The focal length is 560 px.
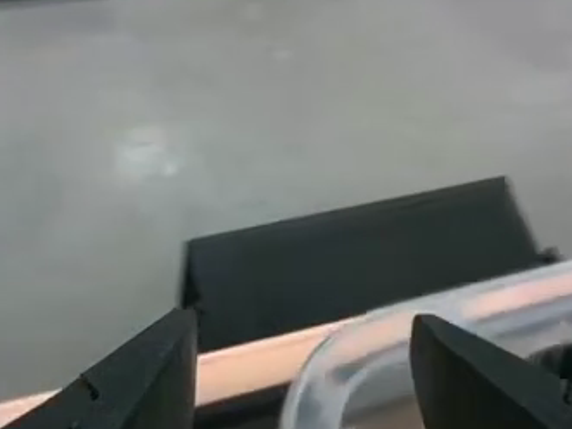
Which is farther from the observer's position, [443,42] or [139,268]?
[443,42]

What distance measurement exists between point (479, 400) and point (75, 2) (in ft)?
5.038

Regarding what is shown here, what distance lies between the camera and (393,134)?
1.415 m

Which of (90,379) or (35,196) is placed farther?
(35,196)

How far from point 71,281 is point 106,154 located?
30.0 cm

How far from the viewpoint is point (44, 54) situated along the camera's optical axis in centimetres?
131.8

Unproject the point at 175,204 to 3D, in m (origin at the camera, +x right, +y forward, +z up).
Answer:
(-0.244, 1.221, 0.020)

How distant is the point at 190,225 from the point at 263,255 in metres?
0.542

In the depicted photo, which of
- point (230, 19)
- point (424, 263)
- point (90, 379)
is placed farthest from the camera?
point (230, 19)

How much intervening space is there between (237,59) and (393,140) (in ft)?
1.437

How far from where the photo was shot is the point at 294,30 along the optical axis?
4.896 ft

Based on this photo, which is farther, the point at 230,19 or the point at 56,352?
the point at 230,19

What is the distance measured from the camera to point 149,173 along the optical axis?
1.241 metres

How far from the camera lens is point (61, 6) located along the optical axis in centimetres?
138.5

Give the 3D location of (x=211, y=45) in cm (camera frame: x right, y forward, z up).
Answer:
(-18.9, 142.1, 42.3)

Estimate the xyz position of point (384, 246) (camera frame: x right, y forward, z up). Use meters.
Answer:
(0.124, 0.720, -0.041)

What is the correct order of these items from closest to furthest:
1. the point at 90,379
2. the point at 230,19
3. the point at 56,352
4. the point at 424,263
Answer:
the point at 90,379 < the point at 424,263 < the point at 56,352 < the point at 230,19

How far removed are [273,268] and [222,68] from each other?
2.750 ft

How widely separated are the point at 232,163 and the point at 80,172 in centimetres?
33.8

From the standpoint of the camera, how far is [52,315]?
3.518ft

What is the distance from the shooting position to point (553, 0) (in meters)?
1.728

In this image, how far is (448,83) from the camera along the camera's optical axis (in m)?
1.517

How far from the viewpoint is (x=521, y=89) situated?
61.42 inches
